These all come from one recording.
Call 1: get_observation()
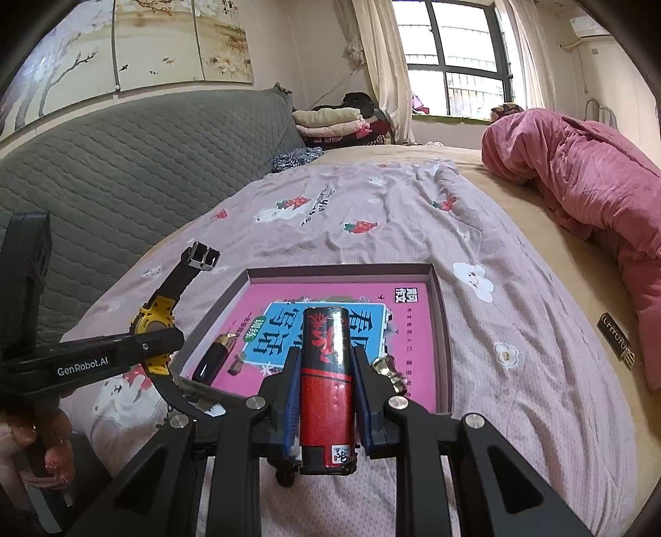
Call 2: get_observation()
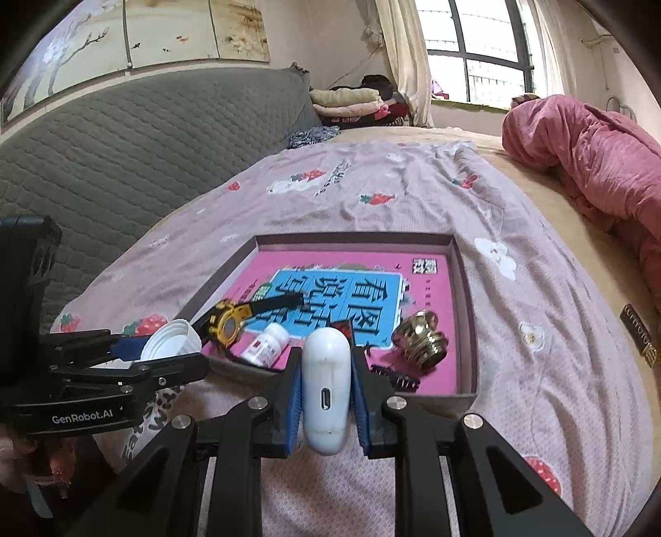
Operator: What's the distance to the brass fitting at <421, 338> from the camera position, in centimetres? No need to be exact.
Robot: 18
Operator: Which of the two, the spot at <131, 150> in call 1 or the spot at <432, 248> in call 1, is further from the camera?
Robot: spot at <131, 150> in call 1
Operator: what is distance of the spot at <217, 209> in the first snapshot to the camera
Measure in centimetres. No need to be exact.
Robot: 79
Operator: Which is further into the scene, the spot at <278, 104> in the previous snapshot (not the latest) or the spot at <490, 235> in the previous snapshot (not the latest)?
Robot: spot at <278, 104> in the previous snapshot (not the latest)
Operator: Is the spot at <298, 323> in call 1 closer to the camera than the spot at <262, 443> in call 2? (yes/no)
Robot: No.
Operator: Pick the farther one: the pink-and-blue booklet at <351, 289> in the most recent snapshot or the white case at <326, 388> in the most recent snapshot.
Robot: pink-and-blue booklet
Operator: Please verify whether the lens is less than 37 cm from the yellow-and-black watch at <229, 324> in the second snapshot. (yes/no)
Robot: Yes.
